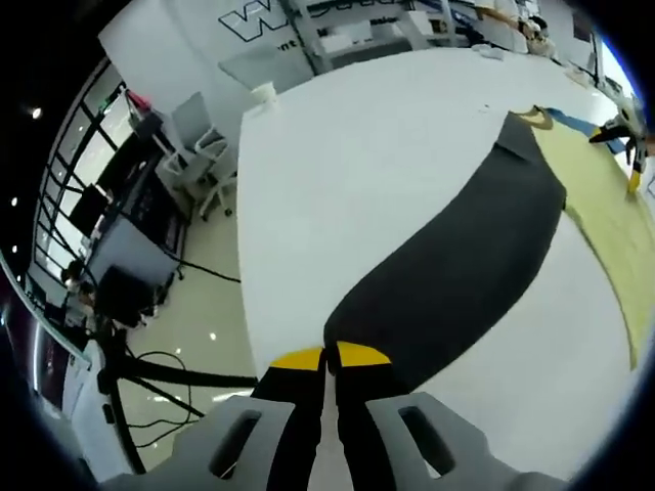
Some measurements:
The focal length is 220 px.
| the spot at <447, 221> depth estimate | 17.9 centimetres |
| the spot at <286, 286> depth estimate | 21.7 centimetres |
| the spot at <438, 308> depth estimate | 14.4 centimetres |
| the spot at <335, 337> depth estimate | 15.8 centimetres |
| the spot at <441, 280> depth estimate | 15.4 centimetres |
